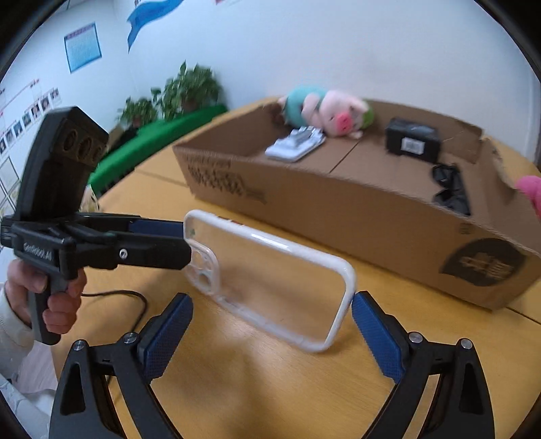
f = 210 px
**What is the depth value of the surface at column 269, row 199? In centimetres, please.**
19.5cm.

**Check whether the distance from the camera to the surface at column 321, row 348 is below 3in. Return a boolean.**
False

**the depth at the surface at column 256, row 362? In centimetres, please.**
13.4cm.

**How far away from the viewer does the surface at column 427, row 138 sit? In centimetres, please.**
23.3cm.

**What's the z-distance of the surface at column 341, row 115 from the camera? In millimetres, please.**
309mm.

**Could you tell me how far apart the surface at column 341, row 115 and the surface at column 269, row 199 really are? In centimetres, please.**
24.6cm.

